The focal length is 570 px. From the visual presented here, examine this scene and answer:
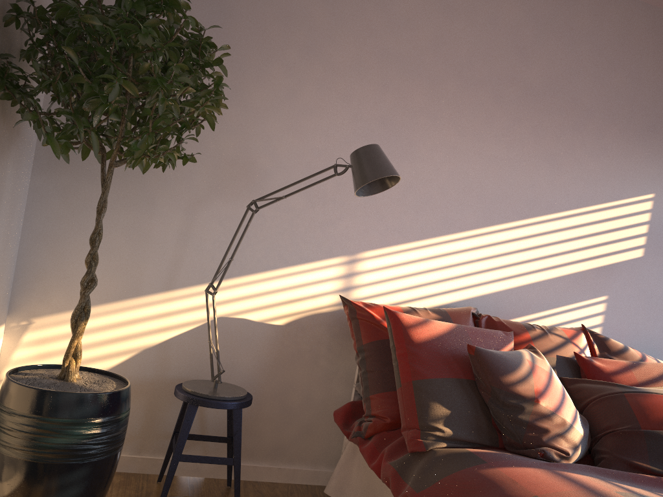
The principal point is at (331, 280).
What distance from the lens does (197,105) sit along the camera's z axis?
1.91 m

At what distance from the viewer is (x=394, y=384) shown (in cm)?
248

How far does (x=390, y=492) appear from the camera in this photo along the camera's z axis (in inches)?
92.8

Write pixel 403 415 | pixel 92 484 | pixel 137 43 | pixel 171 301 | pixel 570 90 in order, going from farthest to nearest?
pixel 570 90, pixel 171 301, pixel 403 415, pixel 92 484, pixel 137 43

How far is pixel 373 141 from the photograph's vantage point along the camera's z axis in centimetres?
289

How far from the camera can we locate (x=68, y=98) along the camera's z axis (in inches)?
76.3

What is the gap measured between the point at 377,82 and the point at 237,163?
82 cm

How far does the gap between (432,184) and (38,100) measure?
185cm

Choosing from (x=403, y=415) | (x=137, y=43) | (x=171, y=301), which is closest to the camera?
(x=137, y=43)

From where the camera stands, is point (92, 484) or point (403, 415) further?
point (403, 415)

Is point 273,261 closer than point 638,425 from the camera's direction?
No

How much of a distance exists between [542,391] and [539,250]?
1126 millimetres

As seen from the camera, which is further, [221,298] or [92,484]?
[221,298]

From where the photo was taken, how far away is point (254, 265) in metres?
2.77

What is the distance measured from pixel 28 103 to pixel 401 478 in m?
1.84

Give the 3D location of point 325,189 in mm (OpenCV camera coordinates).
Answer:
(-30, -450, 2839)

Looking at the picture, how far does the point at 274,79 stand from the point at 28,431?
184 centimetres

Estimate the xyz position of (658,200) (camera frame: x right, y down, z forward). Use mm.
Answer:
(1938, -468, 3394)

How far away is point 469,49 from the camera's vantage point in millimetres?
3001

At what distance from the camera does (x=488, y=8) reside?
3016mm

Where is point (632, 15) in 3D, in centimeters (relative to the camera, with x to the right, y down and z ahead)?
(172, -150, 326)

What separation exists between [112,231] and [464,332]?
1.63 metres

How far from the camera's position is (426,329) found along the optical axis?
95.0 inches
